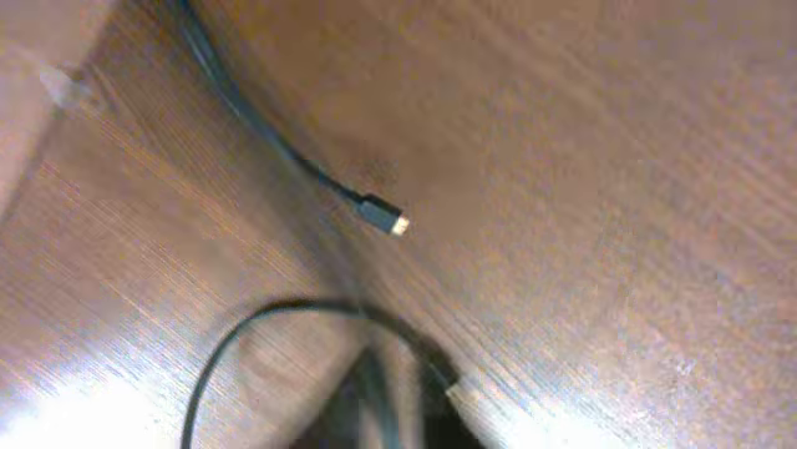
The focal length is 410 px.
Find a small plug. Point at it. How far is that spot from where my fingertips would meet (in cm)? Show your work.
Where the fingertips would meet: pixel (395, 368), depth ≈ 9.5 cm
Small plug: pixel (377, 211), depth ≈ 23.6 cm
Ahead = object depth − fingertip depth = 23.6 − 9.5 = 14.1 cm
Right of the fingertips ≈ -1.2 cm
Down from the fingertips ≈ -4.2 cm
Straight-line distance = √(ahead² + right² + down²) = √(14.1² + (-1.2)² + (-4.2)²) = 14.8 cm
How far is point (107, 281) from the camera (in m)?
0.277
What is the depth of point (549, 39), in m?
0.220
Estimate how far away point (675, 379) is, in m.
0.236
